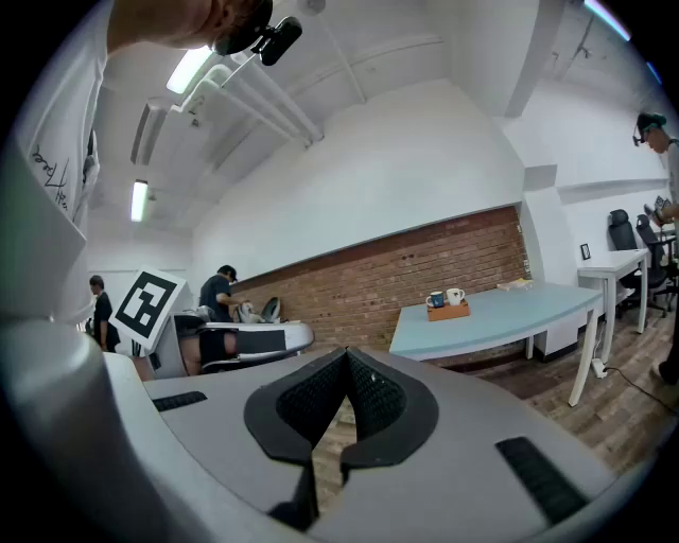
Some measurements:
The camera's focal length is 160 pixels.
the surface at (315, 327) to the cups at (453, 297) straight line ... 1.44 meters
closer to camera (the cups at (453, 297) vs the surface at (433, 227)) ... The cups at (453, 297)
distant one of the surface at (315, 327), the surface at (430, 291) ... The surface at (315, 327)
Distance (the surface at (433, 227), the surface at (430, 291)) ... 0.55 meters
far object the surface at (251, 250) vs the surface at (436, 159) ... The surface at (251, 250)
